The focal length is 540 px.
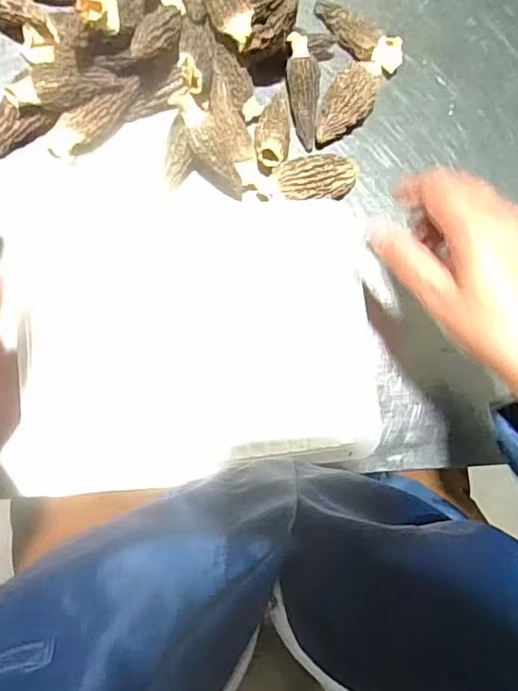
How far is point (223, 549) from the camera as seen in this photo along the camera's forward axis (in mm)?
221

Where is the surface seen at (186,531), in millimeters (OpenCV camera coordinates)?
(-32, 82, 234)

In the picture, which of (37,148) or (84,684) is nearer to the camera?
(84,684)

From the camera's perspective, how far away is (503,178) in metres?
0.49

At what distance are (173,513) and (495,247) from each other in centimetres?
22.0

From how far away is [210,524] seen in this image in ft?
0.77

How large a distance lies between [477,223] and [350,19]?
268 mm

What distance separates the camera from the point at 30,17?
40.0cm

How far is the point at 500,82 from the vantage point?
49.4 cm

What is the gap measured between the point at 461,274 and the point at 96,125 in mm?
294

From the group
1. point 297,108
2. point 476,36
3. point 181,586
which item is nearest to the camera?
point 181,586

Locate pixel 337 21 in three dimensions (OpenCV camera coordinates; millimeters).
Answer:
(67, -276, 466)

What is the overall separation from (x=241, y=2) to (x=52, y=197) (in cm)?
21.2

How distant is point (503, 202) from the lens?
1.019 feet

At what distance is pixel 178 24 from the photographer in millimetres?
405

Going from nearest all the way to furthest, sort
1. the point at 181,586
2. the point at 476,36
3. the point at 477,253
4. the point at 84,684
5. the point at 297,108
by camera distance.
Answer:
the point at 84,684 < the point at 181,586 < the point at 477,253 < the point at 297,108 < the point at 476,36

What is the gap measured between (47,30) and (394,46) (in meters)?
0.28

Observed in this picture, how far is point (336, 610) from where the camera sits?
0.20 metres

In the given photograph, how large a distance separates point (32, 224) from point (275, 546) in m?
0.35

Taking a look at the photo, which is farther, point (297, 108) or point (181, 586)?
point (297, 108)

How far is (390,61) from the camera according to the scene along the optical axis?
0.47m

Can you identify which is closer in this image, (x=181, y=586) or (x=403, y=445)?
(x=181, y=586)

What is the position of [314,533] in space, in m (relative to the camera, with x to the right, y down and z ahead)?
(0.023, 0.079, 0.223)
